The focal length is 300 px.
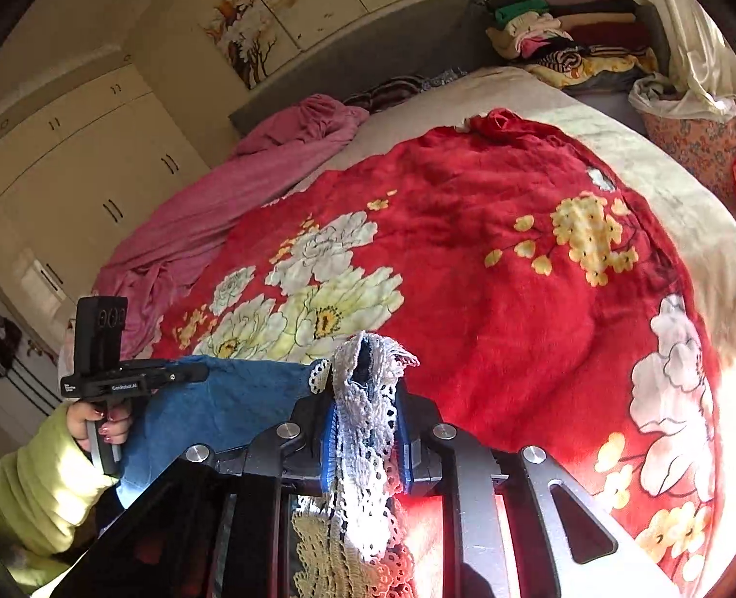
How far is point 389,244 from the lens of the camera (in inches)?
12.88

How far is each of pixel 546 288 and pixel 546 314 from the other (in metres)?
0.019

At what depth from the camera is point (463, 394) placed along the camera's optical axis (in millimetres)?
159

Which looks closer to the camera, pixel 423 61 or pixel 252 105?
pixel 423 61

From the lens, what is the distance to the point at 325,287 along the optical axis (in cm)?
32.1

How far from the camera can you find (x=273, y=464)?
0.065 meters

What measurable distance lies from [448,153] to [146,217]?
2.629m

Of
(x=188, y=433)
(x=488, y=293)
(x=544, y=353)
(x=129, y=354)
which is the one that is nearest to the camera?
(x=544, y=353)

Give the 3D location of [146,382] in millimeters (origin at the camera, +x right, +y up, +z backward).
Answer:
(-206, -78, -214)

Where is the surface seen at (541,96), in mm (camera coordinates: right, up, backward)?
(444, 518, -533)

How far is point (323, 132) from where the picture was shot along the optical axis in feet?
3.419

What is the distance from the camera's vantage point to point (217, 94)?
6.526ft

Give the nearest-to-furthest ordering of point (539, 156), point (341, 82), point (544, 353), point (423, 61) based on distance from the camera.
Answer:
point (544, 353)
point (539, 156)
point (423, 61)
point (341, 82)

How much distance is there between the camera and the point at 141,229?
2.412ft

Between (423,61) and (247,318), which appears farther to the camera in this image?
(423,61)

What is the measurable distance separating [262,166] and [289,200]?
295 millimetres

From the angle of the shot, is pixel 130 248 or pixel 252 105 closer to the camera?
pixel 130 248

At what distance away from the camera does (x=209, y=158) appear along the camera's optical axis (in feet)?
8.301

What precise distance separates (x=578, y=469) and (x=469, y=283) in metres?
0.151

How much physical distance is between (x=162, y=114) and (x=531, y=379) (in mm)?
3541

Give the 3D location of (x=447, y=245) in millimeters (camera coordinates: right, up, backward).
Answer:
(75, 50, -272)

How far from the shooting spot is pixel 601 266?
16.3 centimetres

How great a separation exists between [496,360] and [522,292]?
0.050m
